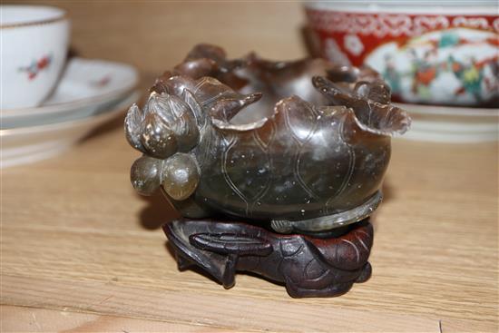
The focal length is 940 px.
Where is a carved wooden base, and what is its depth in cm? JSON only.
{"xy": [274, 255], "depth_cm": 42.7}
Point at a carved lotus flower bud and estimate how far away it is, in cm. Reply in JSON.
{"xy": [161, 126], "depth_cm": 40.8}
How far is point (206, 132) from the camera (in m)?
0.421
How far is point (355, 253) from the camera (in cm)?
42.6
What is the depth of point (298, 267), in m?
0.423
